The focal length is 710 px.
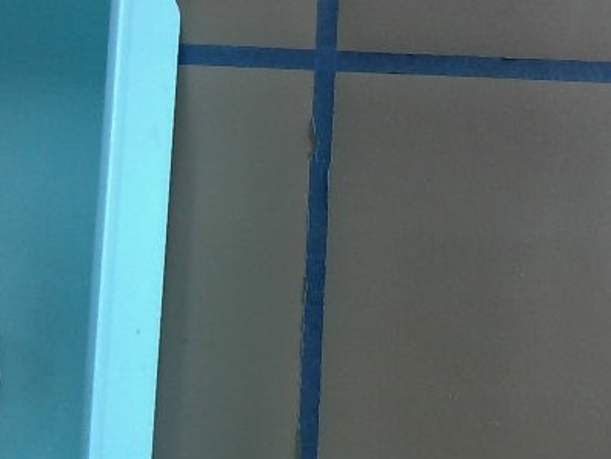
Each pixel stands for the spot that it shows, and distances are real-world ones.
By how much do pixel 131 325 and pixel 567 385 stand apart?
0.679 ft

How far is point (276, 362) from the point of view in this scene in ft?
1.15

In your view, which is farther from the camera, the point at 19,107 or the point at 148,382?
the point at 19,107

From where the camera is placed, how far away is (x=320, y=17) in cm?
36.1

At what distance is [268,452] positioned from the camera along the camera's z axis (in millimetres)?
348

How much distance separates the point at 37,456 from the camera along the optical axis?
0.35 metres

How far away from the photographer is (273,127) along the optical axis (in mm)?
359

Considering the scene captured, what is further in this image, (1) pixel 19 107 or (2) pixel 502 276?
(1) pixel 19 107

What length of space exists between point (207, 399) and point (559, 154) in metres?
0.21

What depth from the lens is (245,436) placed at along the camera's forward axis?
34.9 cm

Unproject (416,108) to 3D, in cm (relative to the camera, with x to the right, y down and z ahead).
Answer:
(5.5, -6.0, 35.3)

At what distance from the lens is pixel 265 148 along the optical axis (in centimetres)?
35.9

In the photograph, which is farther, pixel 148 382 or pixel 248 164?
pixel 248 164

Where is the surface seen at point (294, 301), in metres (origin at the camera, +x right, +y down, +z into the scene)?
(-0.005, 0.035, 0.352)

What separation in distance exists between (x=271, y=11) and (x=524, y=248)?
0.562 ft

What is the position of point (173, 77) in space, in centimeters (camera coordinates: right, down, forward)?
(-6.3, -7.3, 35.7)

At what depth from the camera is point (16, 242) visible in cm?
36.3

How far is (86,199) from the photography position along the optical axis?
36.1cm

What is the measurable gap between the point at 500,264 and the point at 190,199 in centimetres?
15.7

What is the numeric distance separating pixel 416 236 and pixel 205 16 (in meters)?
0.15

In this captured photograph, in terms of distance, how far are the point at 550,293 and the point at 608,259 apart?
0.110 feet
